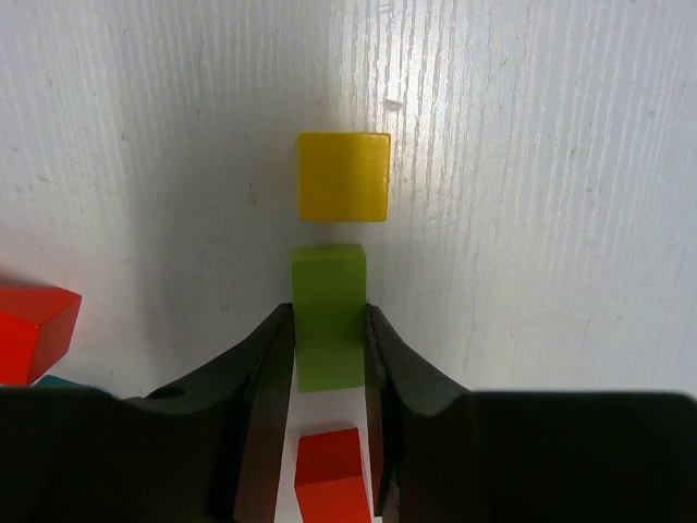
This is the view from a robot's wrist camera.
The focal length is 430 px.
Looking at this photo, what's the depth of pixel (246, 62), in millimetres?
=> 128 millimetres
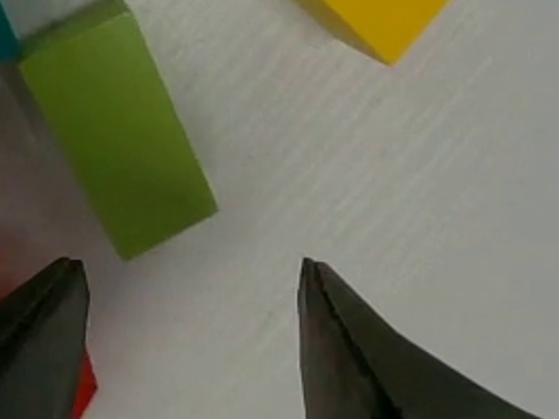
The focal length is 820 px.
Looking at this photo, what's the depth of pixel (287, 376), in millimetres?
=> 226 millimetres
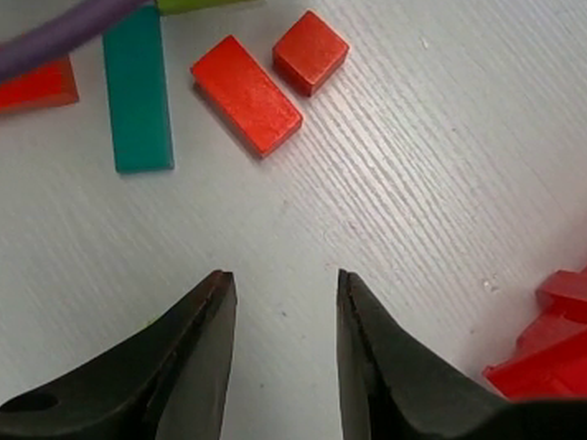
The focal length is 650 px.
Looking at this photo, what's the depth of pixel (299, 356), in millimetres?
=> 307 millimetres
